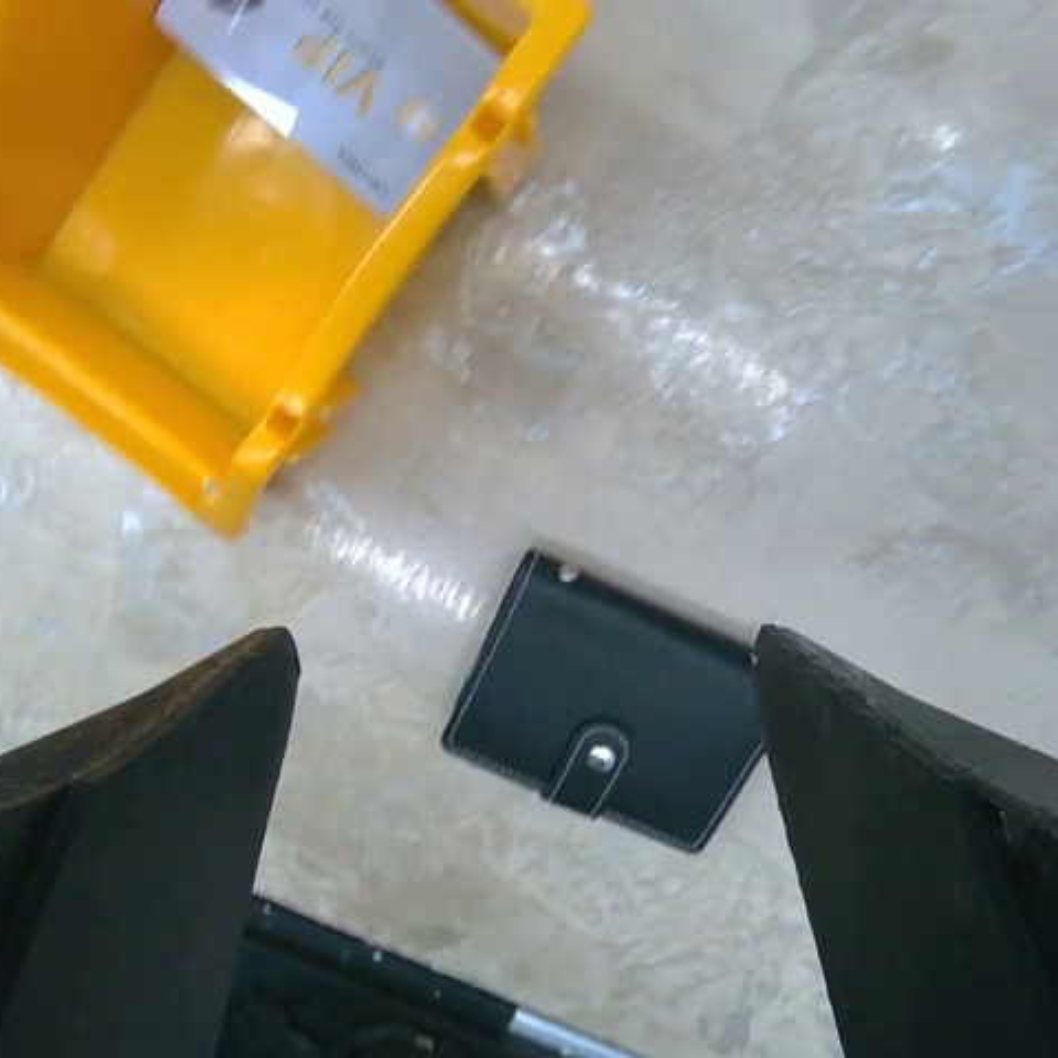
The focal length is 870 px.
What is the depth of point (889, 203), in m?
0.272
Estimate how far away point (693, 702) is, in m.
0.295
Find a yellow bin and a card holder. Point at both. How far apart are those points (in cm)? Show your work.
Yellow bin: at (100, 219), depth ≈ 27.7 cm
Card holder: at (605, 704), depth ≈ 29.6 cm
Offset across the image ≈ 22.9 cm
Depth offset = 29.6 − 27.7 = 1.9 cm
Total distance = √(offset across the image² + depth offset²) = √(22.9² + 1.9²) = 23.0 cm
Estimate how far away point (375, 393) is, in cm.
29.2
